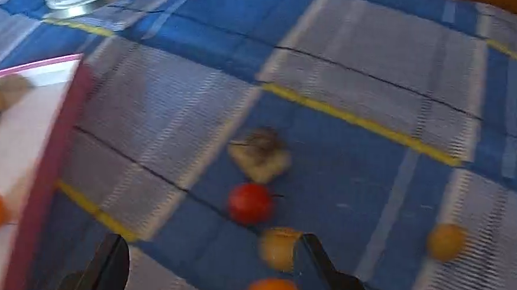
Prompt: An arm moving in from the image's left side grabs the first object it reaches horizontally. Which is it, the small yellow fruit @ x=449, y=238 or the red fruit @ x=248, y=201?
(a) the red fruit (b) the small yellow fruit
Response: a

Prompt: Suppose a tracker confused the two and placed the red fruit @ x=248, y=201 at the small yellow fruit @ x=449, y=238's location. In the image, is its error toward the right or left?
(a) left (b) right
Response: b

